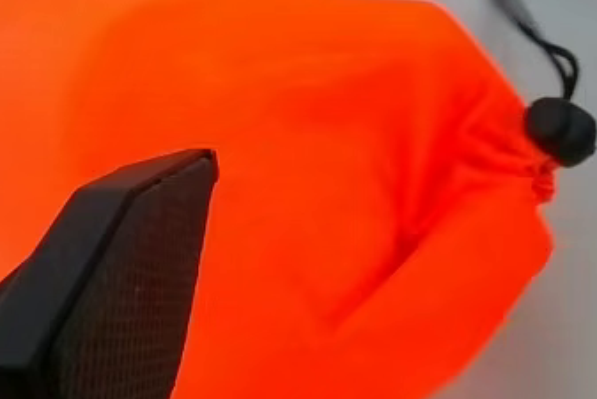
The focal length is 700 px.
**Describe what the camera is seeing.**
A bright orange fabric pouch fills most of the view, gathered at its right end by a black cord with a toggle. A dark gripper finger with a textured face reaches in from the lower left. The surface visible on the right is pale grey.

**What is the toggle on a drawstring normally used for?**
Holding the cord tight so the opening stays closed.

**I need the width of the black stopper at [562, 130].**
roughly 0.7 in

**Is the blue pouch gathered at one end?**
It's gathered at one end, but it's orange, not blue.

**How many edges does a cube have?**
Twelve.

